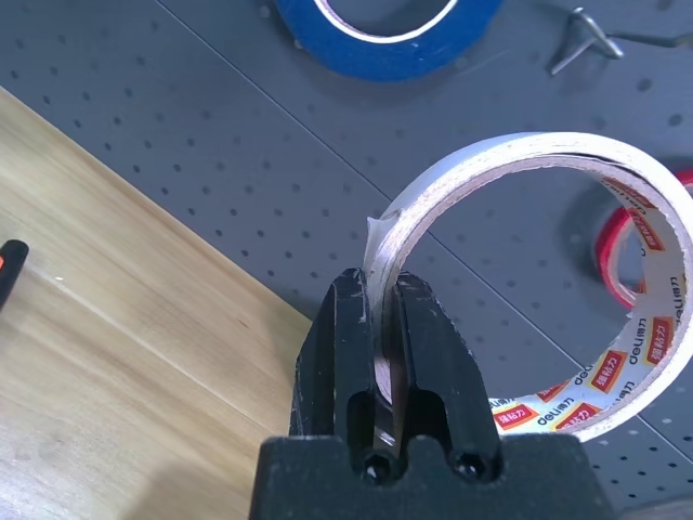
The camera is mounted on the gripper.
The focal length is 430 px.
- What's farther from the viewpoint: point (x=46, y=369) or the white tape roll at (x=509, y=154)?
- Point (x=46, y=369).
- Is the separation between point (x=112, y=401) and the camera under 5 inches?
- No.
- Which is at less depth: point (x=383, y=44) or point (x=157, y=64)?
- Point (x=383, y=44).
- Tell me the distance from the camera to point (x=452, y=235).
- 11.0 inches.
